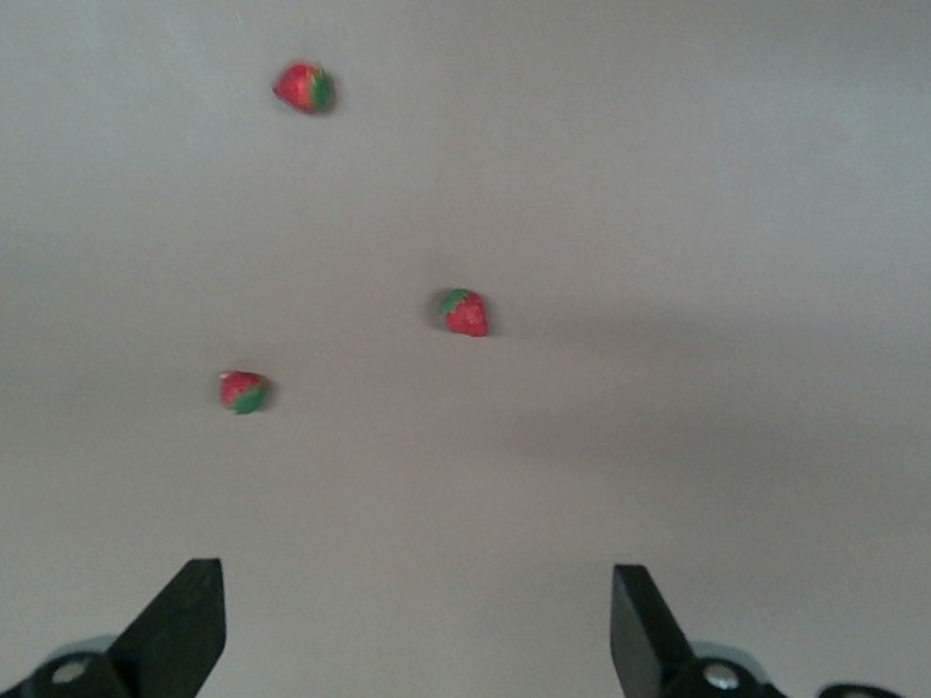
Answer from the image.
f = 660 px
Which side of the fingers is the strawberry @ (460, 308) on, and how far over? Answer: Right: 0.3 inches
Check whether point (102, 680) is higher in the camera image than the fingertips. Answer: No
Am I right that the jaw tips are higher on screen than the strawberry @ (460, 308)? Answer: No
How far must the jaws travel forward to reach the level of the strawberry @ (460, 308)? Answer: 12.6 inches
